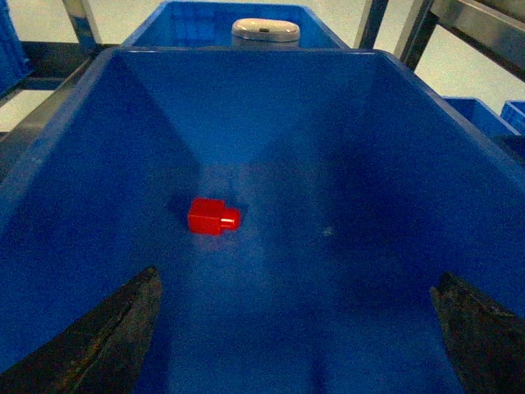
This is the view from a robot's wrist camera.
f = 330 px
### Guess the length of the red single-stud block seen at (210, 217). (Unit: cm) Leave out the unit.
6.1

### The red single-stud block seen at (210, 217) — how wide is it in reality (cm)? Leave out the unit.
4.3

### Say the depth of the deep bright-blue plastic crate seen at (179, 24). (Unit: cm) Leave out the unit.
76.1

